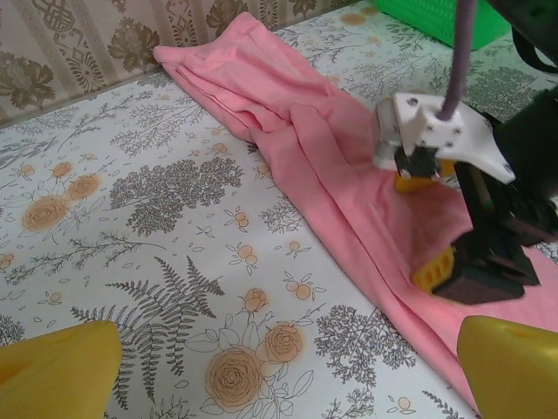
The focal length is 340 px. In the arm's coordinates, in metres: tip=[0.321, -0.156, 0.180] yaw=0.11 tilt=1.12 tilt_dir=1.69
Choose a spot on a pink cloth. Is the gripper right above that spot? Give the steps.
Pink cloth: pixel (315, 134)
Where the gripper would land: (291, 415)
Offset right in the image ≈ 0.030 m
Offset up in the image ≈ 0.244 m
Image right, in the arm's axes = (cos(yaw), sin(yaw)) = (cos(0.11), sin(0.11)) = (0.994, 0.110)
Image up, in the arm's axes = (-sin(yaw), cos(yaw)) = (-0.110, 0.994)
Move = offset right * image right + offset up * image up = 0.030 * (0.994, 0.110) + 0.244 * (-0.110, 0.994) = (0.003, 0.246) m
Goal = tip + move = (0.321, -0.156) + (0.003, 0.246) = (0.324, 0.090) m
Distance to move = sqrt(0.003^2 + 0.246^2) = 0.246 m
Lined up (within 0.02 m)? 0.246 >= 0.02, so no
